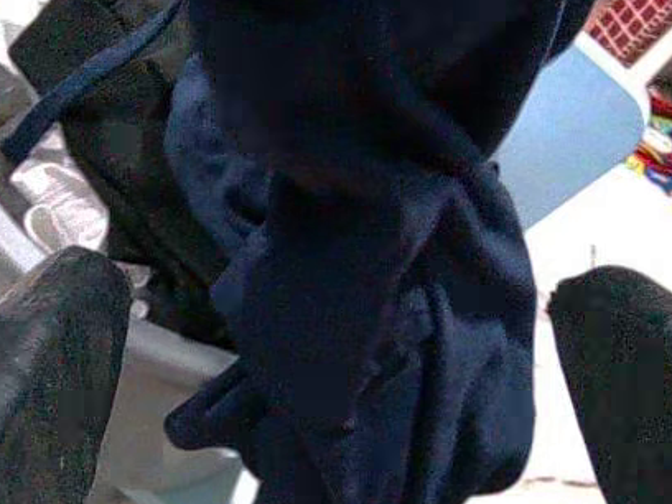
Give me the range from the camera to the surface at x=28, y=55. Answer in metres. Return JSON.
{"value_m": 0.316}
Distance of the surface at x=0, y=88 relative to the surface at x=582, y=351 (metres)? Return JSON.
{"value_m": 0.331}
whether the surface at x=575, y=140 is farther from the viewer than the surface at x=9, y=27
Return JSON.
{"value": true}
